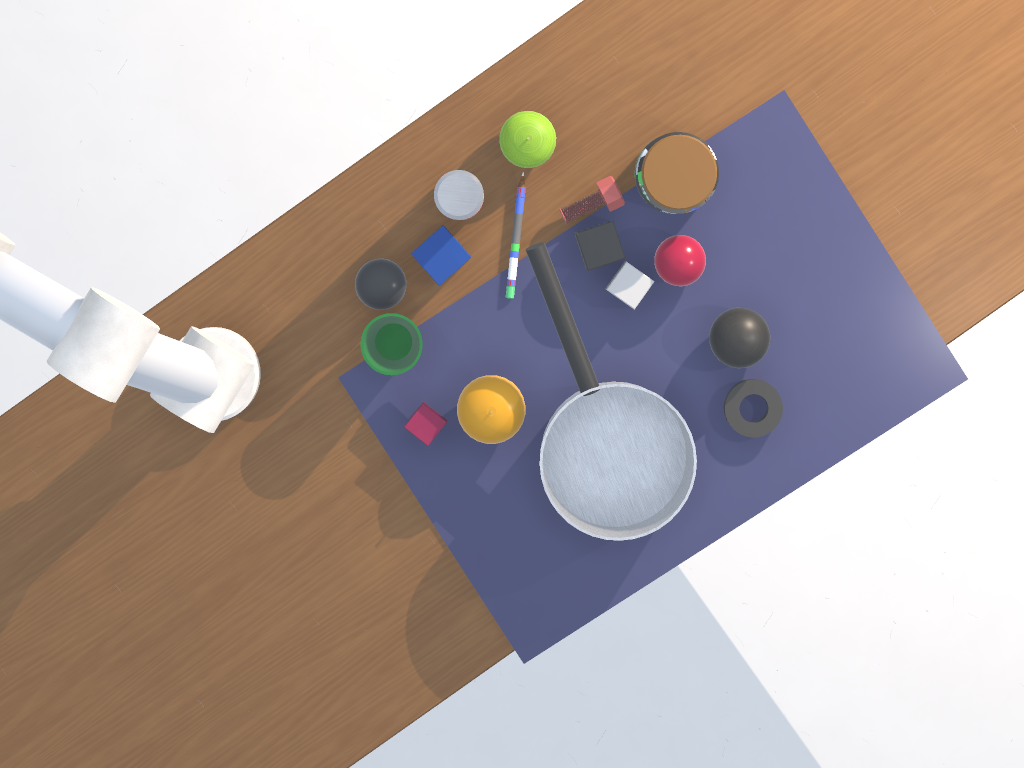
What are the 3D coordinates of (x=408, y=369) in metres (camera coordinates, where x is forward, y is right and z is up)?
(3.220, -0.112, 0.016)

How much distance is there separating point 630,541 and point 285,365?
1.413 feet

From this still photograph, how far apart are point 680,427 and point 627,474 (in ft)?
0.259

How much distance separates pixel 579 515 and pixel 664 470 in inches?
4.21

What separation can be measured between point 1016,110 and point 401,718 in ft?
3.154

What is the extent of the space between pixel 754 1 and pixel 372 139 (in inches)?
31.52

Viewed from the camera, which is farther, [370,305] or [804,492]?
[804,492]

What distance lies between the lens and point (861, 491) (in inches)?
156.00

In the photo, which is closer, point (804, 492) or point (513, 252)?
point (513, 252)

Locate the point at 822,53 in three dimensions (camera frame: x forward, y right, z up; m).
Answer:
(3.284, 0.343, 0.365)

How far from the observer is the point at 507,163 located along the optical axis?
10.785 feet

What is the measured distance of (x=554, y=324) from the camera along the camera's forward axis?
125.72 inches

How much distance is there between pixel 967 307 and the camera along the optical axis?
10.825ft

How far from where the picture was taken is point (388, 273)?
324.0 centimetres

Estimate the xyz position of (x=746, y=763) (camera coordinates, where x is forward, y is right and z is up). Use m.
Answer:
(3.980, 0.314, -0.509)

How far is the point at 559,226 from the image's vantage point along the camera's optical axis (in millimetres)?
3291

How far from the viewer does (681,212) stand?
321.1 cm

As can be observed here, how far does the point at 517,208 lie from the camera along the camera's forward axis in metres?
3.279

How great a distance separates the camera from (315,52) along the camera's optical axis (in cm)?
392.6

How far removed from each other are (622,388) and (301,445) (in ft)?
1.189
